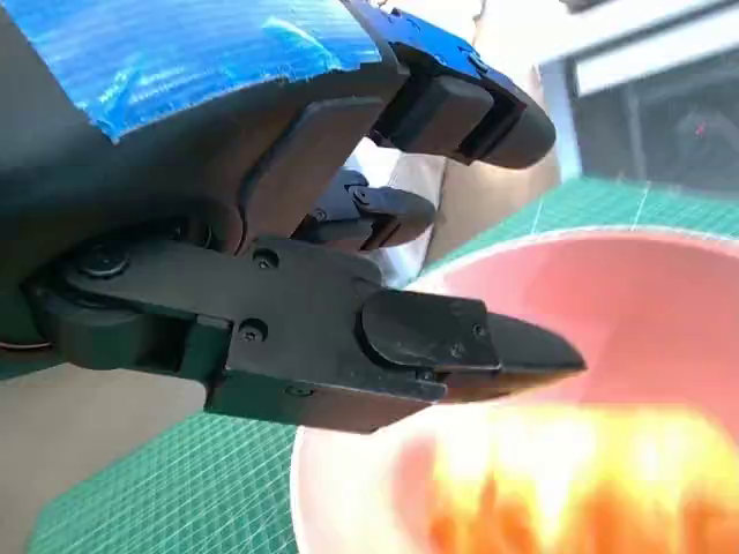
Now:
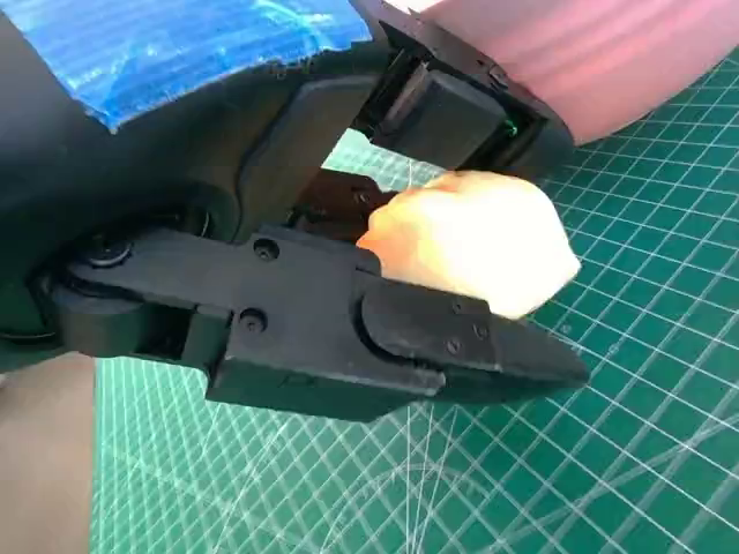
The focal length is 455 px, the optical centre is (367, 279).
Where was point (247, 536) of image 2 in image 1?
out of view
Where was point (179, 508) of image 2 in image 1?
out of view
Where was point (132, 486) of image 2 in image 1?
out of view
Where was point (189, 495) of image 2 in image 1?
out of view
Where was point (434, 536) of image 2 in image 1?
out of view
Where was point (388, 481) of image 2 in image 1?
out of view
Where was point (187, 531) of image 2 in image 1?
out of view
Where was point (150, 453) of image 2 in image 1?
out of view
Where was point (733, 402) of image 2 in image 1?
out of view
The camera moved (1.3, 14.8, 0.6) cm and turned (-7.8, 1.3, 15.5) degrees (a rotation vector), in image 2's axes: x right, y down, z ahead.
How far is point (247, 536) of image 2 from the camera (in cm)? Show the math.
Same point in image 1: out of view, so can't triangulate
Depth by eye ≈ 16.5 cm
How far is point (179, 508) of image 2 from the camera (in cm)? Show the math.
Same point in image 1: out of view, so can't triangulate
Depth by eye ≈ 19.7 cm
